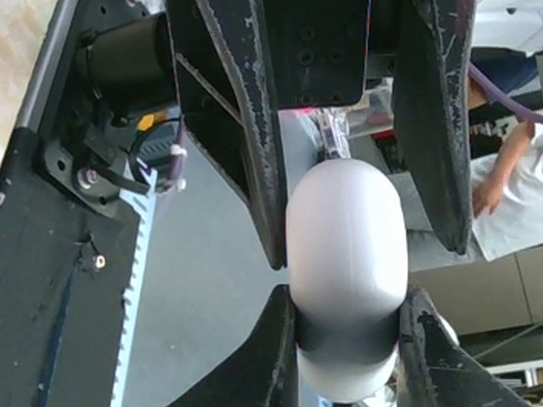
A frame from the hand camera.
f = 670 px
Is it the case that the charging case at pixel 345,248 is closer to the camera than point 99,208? Yes
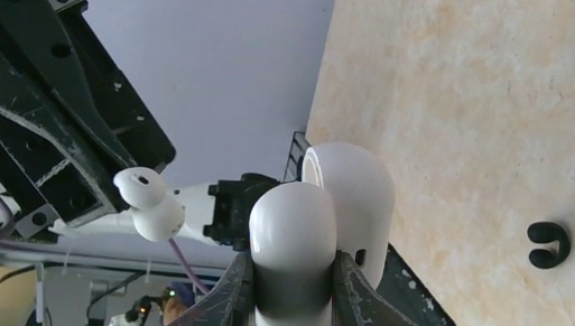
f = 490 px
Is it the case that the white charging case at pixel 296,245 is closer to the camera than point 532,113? Yes
